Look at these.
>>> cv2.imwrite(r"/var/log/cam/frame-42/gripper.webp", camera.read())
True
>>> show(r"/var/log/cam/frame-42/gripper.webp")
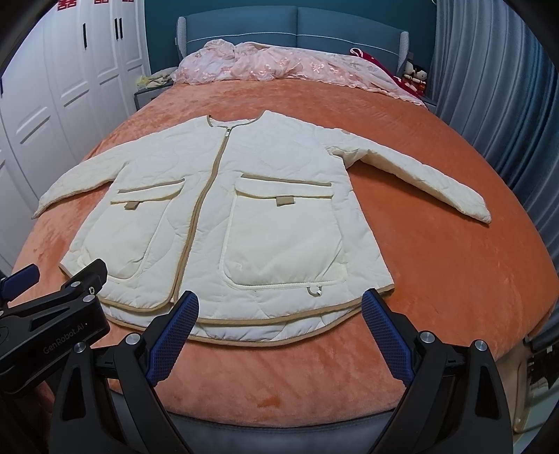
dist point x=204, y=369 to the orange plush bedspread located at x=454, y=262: 41.3 centimetres
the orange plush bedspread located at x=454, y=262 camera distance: 28.9 centimetres
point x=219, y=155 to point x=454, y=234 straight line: 51.7 centimetres
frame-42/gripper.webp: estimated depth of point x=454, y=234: 33.0 centimetres
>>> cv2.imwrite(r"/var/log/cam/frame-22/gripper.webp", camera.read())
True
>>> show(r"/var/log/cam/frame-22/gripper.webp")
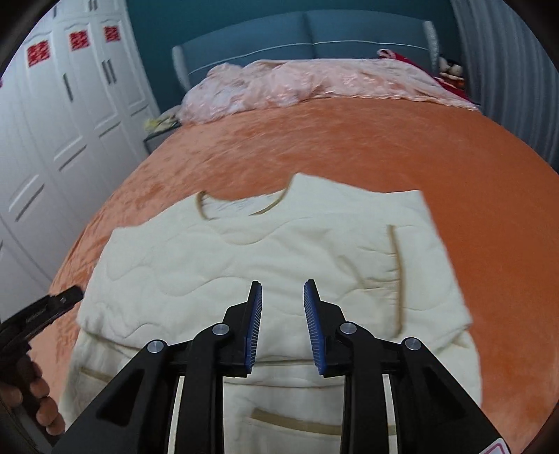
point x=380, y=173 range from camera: 35.7 centimetres
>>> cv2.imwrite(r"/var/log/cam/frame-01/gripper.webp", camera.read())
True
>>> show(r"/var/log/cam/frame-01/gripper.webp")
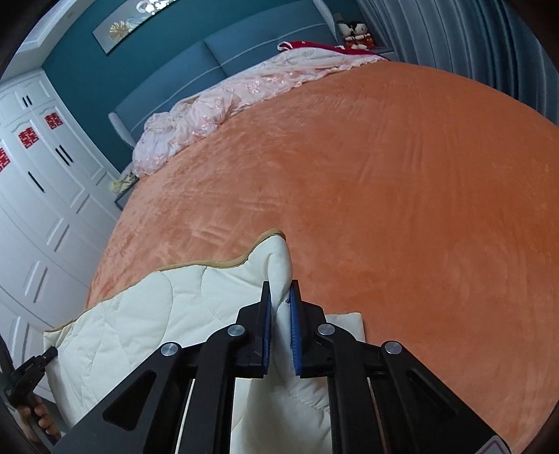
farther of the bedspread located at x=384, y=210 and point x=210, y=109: Point x=210, y=109
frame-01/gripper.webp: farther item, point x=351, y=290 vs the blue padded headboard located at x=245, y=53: The blue padded headboard located at x=245, y=53
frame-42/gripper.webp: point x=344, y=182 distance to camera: 37.7 centimetres
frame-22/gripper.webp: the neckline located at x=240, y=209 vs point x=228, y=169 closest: The neckline located at x=240, y=209
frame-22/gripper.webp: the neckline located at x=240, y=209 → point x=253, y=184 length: 9.6 centimetres
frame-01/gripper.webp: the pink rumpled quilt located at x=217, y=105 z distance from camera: 102.8 centimetres
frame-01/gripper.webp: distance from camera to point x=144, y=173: 119.1 centimetres
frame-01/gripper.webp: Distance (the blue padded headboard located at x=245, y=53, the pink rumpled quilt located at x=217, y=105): 59.3 centimetres
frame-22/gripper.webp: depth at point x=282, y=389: 14.5 centimetres
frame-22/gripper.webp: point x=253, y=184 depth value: 41.0 centimetres
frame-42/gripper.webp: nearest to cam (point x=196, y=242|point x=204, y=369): Point x=204, y=369
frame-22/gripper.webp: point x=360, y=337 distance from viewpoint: 7.0 centimetres
